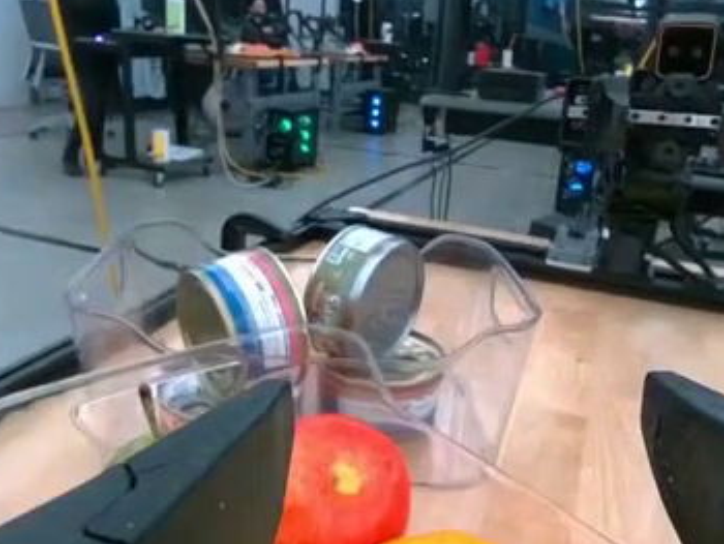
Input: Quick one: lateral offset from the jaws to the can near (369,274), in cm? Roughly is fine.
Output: Left by 3 centimeters
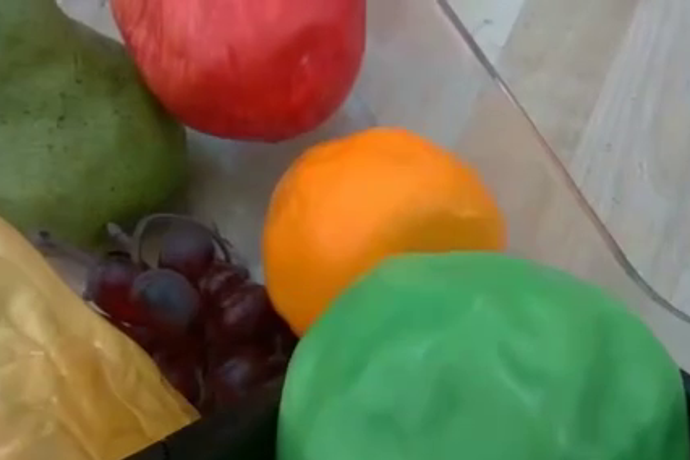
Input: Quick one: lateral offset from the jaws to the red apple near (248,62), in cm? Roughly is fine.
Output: Left by 6 centimeters
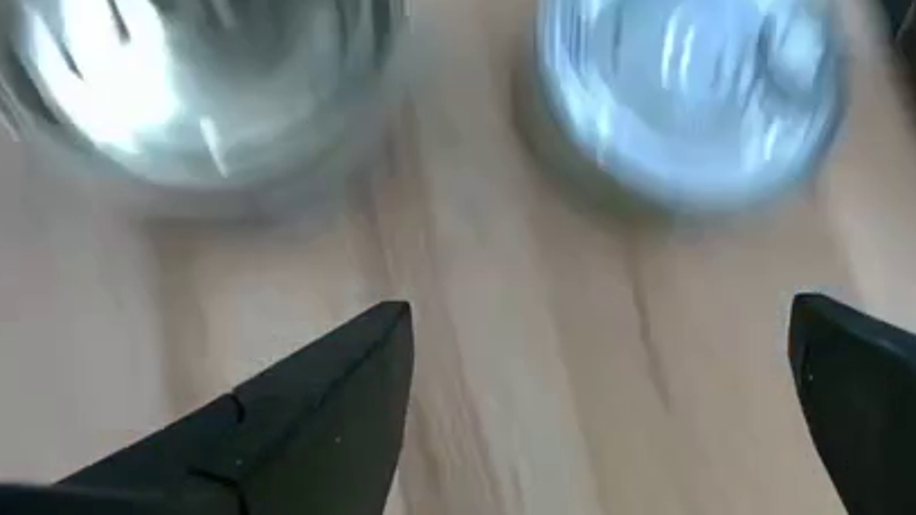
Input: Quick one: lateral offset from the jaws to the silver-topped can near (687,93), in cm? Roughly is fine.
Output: Right by 3 centimeters
